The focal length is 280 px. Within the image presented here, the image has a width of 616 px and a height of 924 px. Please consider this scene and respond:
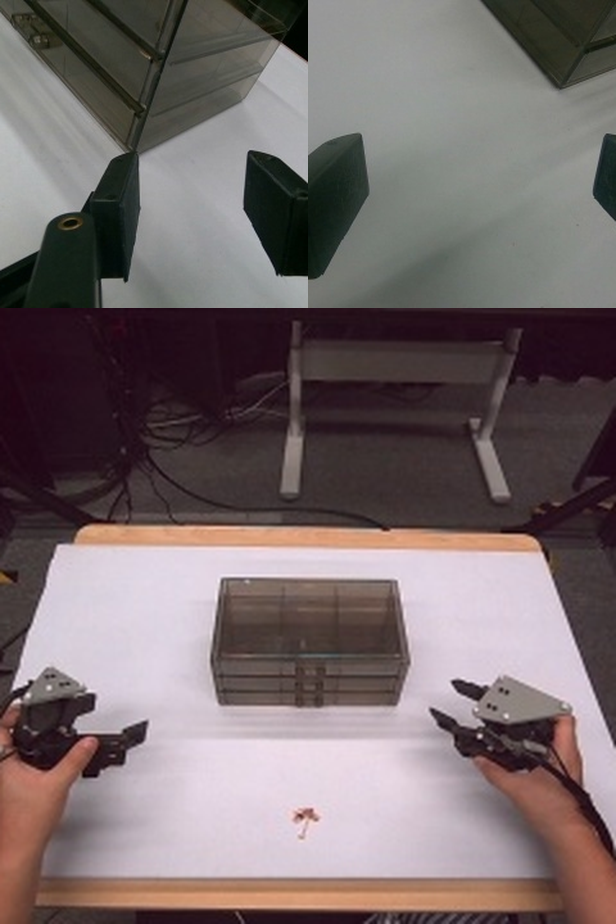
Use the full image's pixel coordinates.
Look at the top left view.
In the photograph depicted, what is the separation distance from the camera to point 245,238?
16.0cm

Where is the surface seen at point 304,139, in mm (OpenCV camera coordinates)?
(134, -13, 239)

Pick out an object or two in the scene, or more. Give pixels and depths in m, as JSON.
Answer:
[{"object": "drawer box", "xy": [167, 71], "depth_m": 0.133}]

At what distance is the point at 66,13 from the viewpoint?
168mm

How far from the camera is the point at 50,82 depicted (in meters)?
0.20

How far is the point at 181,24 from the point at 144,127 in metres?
0.06

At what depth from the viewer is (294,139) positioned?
0.771ft

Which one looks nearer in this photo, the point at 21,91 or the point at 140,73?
the point at 140,73

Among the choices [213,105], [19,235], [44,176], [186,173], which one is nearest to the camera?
[19,235]

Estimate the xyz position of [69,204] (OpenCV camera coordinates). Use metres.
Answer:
(-0.043, 0.026, 0.148)

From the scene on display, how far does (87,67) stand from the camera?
0.565ft

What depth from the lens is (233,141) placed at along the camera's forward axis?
21.2 cm

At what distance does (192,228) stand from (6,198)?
98 mm

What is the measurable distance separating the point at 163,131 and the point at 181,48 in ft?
0.20

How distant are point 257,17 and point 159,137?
0.306 feet

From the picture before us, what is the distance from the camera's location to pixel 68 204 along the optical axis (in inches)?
5.80

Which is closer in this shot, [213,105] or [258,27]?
[258,27]

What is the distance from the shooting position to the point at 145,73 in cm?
13.7
